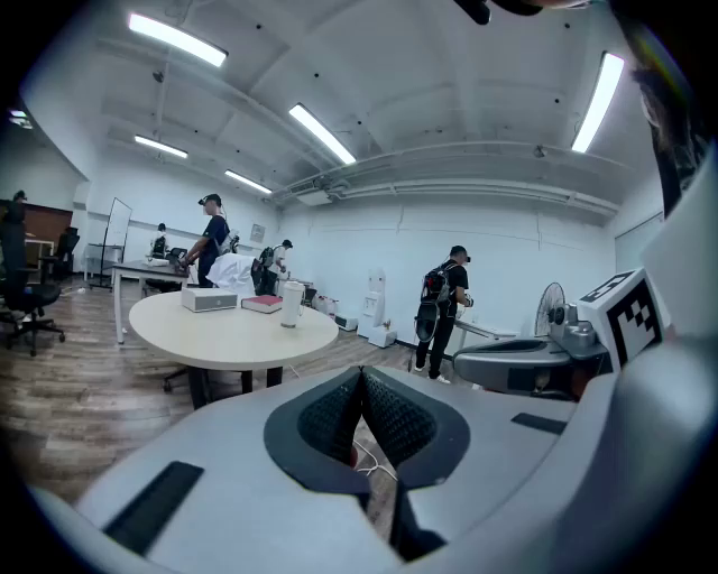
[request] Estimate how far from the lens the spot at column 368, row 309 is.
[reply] About 10.4 ft.
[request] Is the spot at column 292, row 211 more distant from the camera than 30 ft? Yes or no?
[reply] No.
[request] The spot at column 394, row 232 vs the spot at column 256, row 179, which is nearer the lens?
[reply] The spot at column 394, row 232.
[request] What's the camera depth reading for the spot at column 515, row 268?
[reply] About 7.1 ft.
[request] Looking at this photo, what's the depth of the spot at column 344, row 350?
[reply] About 7.9 ft.
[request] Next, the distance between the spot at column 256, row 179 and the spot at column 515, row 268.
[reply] About 20.7 ft.
